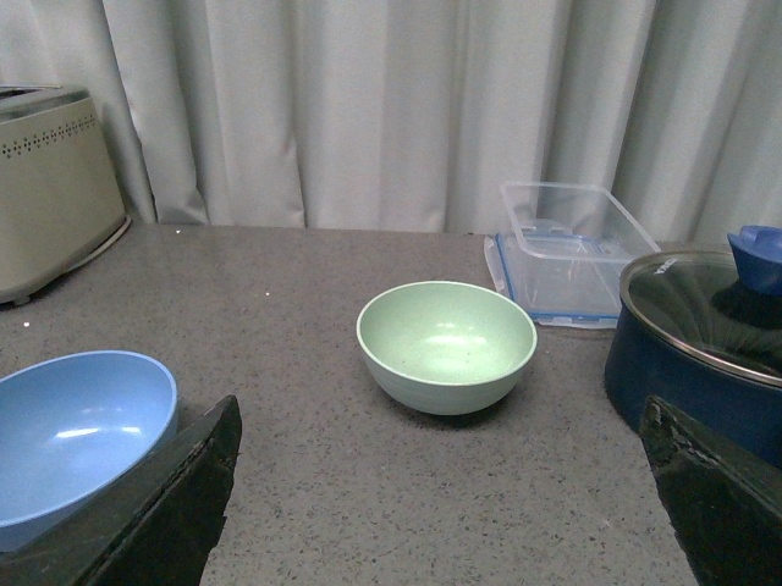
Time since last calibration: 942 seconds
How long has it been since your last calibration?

It has been 942 seconds since my last calibration.

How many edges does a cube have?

12 edges

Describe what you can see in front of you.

A speckled grey-brown surface holds a blue bowl, a pale green bowl, a clear plastic container, a dark blue pot with a glass lid and a beige appliance, with a pale curtain behind them and two dark gripper fingers in the foreground.

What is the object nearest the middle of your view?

A pale green bowl

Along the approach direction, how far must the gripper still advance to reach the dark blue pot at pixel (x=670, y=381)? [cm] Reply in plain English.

Still 16.9 centimetres.

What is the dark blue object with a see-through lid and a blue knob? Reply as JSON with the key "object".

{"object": "pot"}

